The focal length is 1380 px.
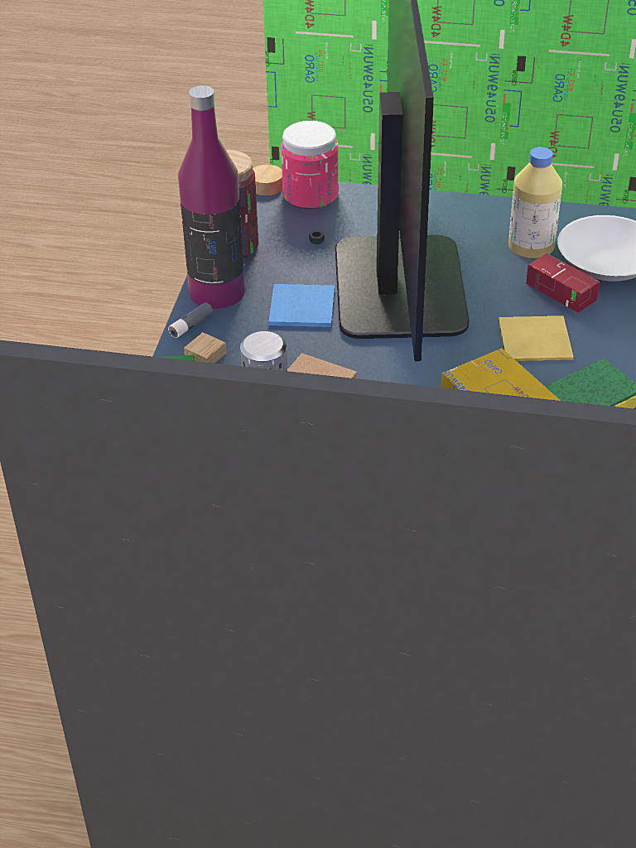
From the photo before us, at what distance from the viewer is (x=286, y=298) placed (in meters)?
1.85

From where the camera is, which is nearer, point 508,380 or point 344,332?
point 508,380

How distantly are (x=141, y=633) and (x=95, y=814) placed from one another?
389mm

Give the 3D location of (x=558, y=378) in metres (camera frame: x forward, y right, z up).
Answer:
(1.730, 0.301, 0.056)

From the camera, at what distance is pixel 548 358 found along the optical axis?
5.759 ft

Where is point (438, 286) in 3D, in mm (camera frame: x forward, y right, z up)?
(1858, 162, 184)

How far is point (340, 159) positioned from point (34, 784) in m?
1.15

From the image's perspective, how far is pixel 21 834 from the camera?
6.396ft

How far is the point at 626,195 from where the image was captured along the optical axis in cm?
235.1

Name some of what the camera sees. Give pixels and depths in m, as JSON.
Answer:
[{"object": "box", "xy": [562, 282], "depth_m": 1.823}, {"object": "cylinder", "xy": [268, 180], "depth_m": 2.036}]

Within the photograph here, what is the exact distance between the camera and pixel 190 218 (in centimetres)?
175.7

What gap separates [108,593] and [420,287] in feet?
1.56

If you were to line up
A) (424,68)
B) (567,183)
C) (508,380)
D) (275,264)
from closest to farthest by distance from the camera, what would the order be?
(424,68), (508,380), (275,264), (567,183)

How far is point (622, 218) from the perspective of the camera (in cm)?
193.0

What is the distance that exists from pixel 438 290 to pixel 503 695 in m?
0.63

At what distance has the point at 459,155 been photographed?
7.735 ft

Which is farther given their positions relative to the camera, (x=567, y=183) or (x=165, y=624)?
(x=567, y=183)

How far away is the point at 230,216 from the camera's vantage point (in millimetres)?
1760
